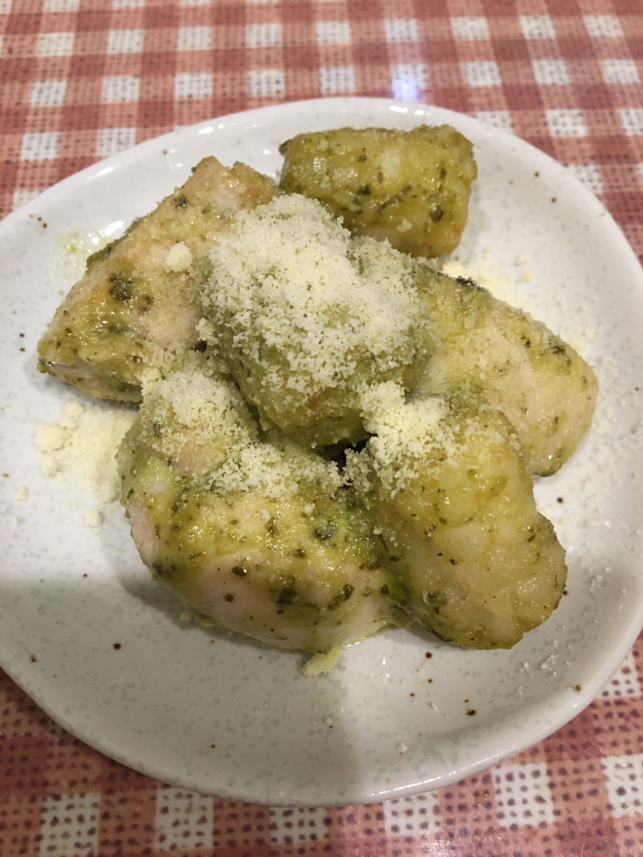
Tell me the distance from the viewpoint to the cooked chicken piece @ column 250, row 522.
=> ~16.5 centimeters
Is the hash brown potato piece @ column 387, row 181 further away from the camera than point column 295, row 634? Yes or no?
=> Yes
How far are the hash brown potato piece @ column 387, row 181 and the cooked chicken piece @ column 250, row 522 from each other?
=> ~8.5 centimeters
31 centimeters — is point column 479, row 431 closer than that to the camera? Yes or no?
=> Yes
